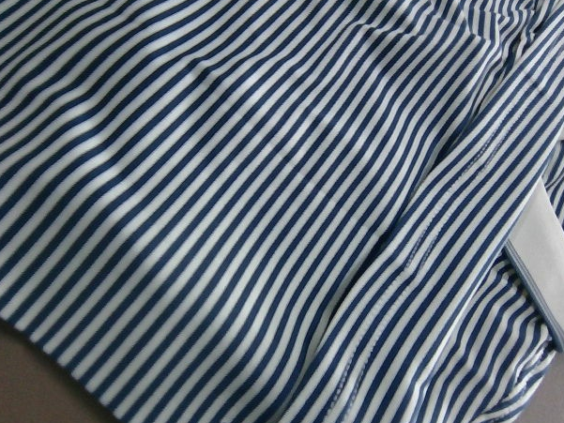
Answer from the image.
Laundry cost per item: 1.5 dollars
<question>distance from the striped cloth at x=257, y=202 to the spot at x=253, y=123 in centimeters? No need to be exact. Format: JSON</question>
<answer>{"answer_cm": 4}</answer>
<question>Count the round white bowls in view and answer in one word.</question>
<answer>Zero</answer>
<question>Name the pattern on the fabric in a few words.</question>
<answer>Navy and white stripes</answer>
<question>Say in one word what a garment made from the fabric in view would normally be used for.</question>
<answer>Wearing</answer>
<question>Are the camera and the spot at x=190, y=233 more than 11 cm apart? Format: JSON</question>
<answer>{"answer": true}</answer>
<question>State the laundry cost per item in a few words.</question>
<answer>1.5 dollars</answer>
